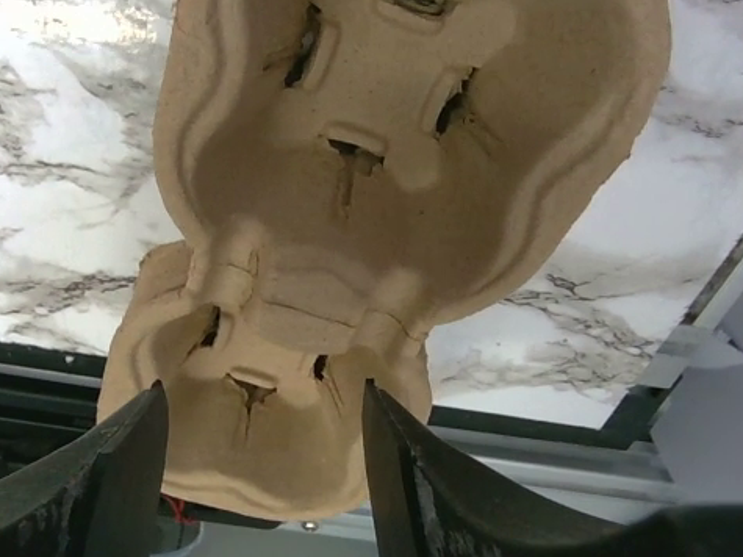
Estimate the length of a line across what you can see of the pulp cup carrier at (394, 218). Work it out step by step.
Actual size ≈ 10.2 cm
Edges: (154, 171), (553, 249)
Size in the image = √((553 - 154)² + (249 - 171)²) = 407 px
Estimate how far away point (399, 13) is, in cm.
15.8
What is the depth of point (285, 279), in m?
0.170
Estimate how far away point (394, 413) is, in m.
0.119
